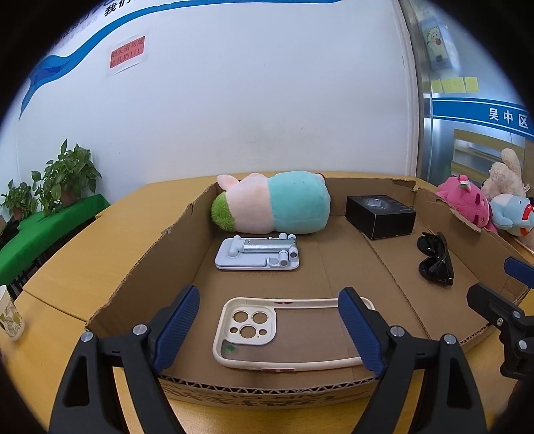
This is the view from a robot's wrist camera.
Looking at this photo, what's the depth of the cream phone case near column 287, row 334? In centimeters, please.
~16.9 centimeters
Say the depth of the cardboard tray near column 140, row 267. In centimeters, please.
~14.0 centimeters
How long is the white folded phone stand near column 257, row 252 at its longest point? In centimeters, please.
~10.5 centimeters
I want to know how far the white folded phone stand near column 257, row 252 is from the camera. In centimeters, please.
~26.4 centimeters
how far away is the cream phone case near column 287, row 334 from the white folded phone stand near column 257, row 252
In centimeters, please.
~11.9 centimeters
